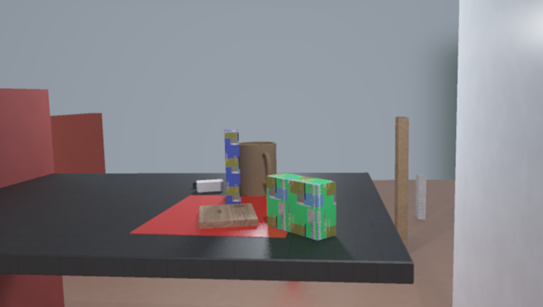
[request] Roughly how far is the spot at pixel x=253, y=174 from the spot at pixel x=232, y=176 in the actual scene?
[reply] About 9.3 cm.
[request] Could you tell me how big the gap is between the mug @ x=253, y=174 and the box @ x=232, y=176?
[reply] About 0.6 cm.
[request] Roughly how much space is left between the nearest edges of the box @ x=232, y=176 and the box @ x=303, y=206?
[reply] About 15.4 cm.
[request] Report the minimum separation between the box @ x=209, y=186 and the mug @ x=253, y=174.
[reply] About 3.9 cm.
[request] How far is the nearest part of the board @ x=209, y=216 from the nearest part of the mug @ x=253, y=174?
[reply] About 10.3 cm.
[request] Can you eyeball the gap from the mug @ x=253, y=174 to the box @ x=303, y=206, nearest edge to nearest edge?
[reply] About 18.7 cm.
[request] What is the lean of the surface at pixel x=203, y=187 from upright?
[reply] About 0 deg.
